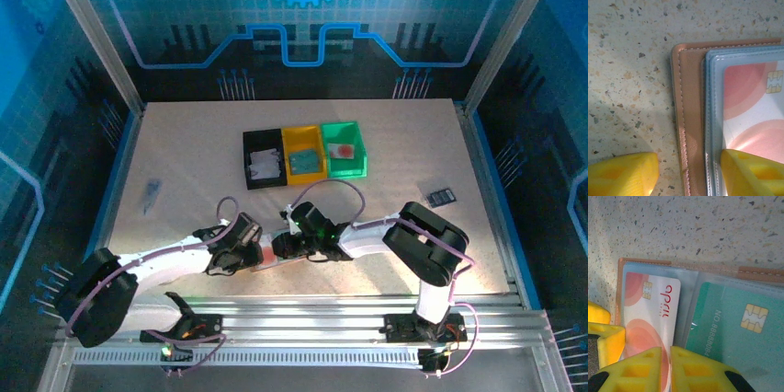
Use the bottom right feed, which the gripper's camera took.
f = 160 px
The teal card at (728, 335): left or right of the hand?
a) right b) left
a) right

